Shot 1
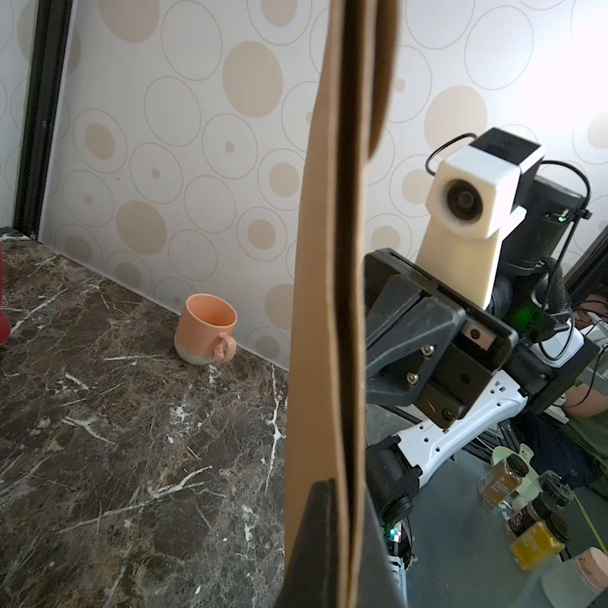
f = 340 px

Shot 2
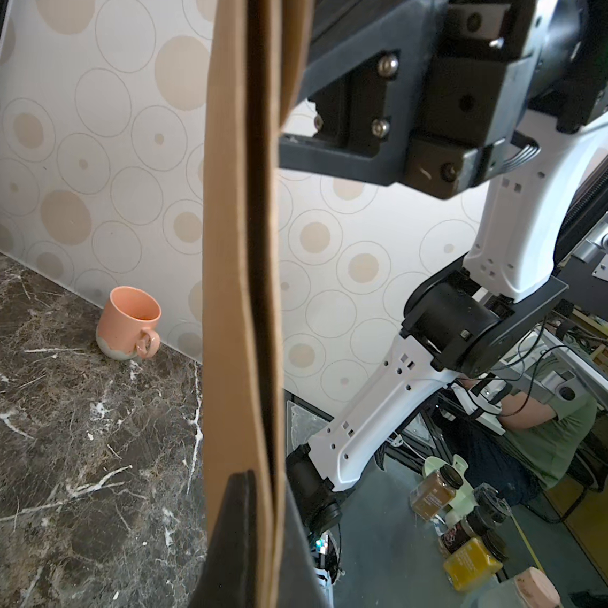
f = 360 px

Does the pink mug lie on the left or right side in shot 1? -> Left.
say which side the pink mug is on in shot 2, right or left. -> Left.
